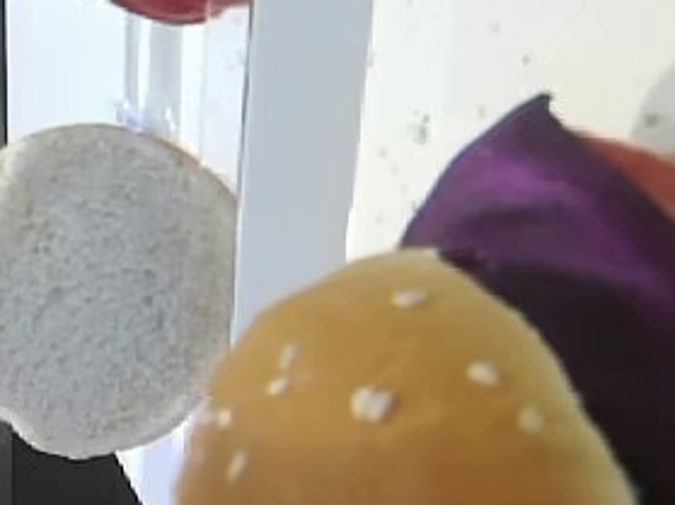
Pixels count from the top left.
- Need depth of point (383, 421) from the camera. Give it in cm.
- Roughly 9 centimeters.
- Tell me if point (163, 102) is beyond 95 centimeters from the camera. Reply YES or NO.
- NO.
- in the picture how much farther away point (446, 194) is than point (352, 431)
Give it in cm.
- Roughly 7 centimeters.
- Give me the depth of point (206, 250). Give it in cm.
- Roughly 30 centimeters.
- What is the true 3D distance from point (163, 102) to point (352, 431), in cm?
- Roughly 32 centimeters.
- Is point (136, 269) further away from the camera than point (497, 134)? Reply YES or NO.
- YES.
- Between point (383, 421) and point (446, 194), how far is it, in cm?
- Roughly 7 centimeters.
